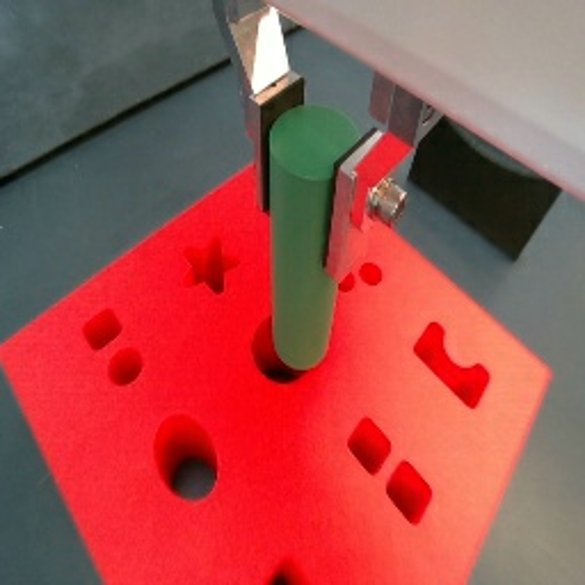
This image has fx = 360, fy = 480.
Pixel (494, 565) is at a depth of 207mm.
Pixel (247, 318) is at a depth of 215mm.
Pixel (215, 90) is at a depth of 417mm.
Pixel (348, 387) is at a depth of 199mm.
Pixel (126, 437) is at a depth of 176mm.
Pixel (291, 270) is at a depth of 146mm.
